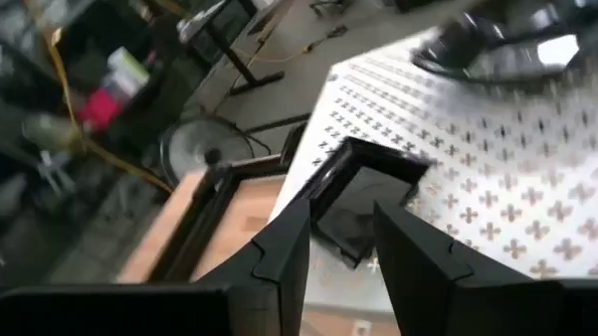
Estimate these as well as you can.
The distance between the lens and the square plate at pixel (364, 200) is 7 inches.
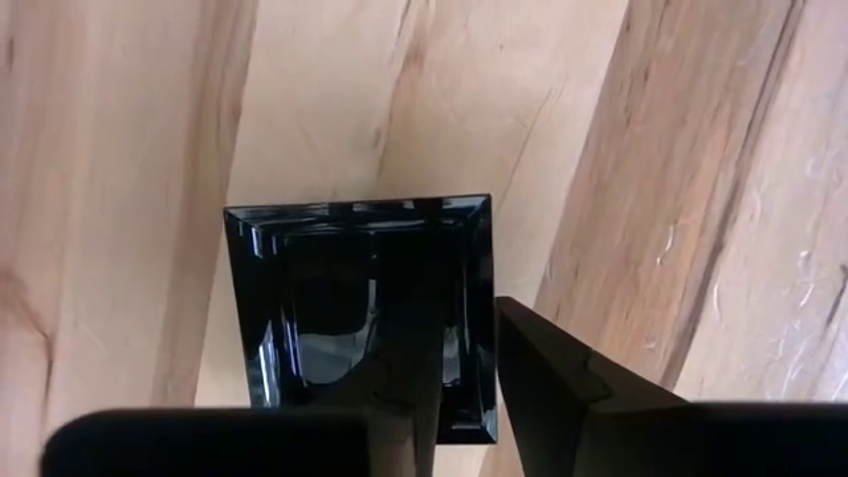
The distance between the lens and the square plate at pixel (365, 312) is 4 inches.
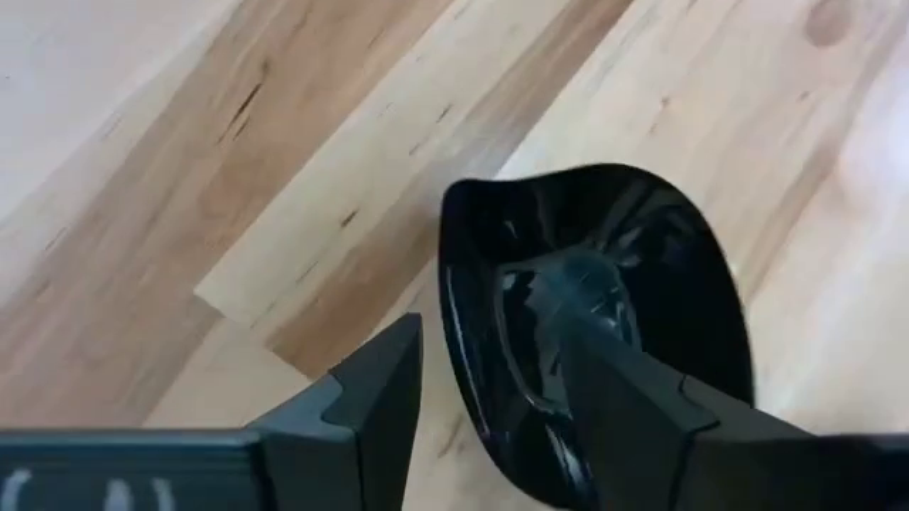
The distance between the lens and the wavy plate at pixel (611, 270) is 6 inches.
